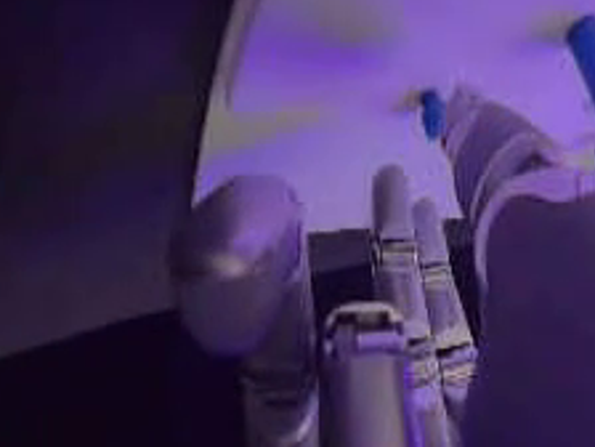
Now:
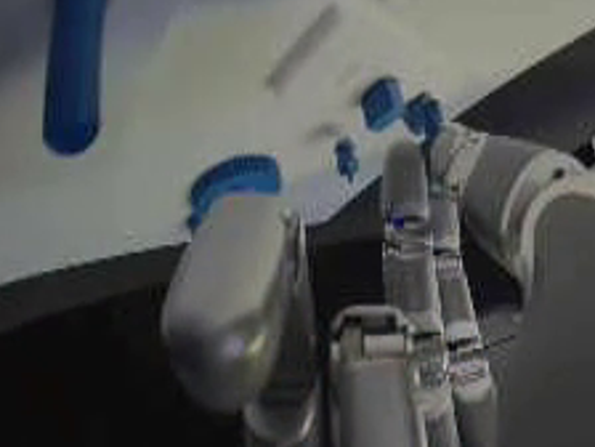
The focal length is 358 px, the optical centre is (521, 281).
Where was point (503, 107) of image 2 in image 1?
out of view
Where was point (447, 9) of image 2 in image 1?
out of view
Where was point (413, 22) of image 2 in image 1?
out of view
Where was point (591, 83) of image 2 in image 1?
out of view
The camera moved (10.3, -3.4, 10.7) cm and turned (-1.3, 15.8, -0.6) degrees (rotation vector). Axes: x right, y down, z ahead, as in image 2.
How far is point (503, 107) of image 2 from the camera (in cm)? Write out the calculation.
Same point in image 1: out of view, so can't triangulate
Depth ≈ 33.5 cm
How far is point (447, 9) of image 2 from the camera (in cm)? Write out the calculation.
Same point in image 1: out of view, so can't triangulate
Depth ≈ 15.8 cm
